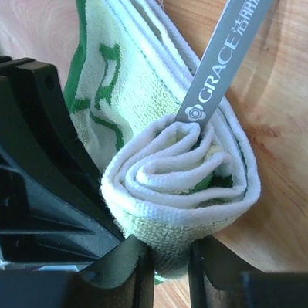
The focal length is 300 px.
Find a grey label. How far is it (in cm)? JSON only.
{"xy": [221, 56], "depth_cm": 10.1}
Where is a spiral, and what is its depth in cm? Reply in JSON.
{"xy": [178, 184], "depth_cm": 10.1}
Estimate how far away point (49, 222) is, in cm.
15.8
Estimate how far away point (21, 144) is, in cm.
13.6
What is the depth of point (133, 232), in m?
0.11
